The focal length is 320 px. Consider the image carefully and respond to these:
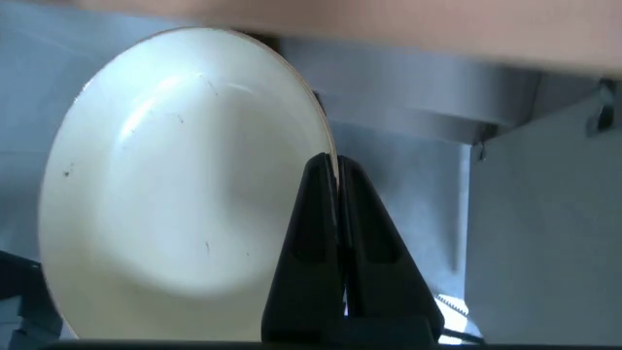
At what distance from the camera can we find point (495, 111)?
44.4 cm

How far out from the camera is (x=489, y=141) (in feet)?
1.914

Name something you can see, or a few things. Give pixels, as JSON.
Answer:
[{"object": "plate", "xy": [185, 175]}]
